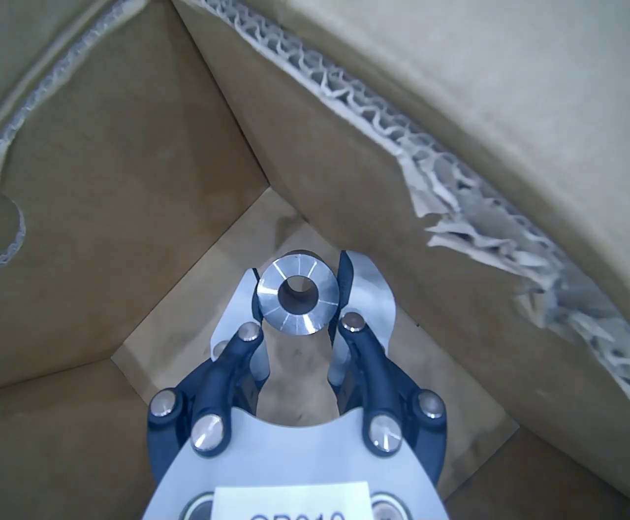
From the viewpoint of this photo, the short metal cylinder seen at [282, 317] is 4.3 in away.
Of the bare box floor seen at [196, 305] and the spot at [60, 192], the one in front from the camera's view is the spot at [60, 192].
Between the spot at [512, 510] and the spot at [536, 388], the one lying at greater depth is the spot at [512, 510].
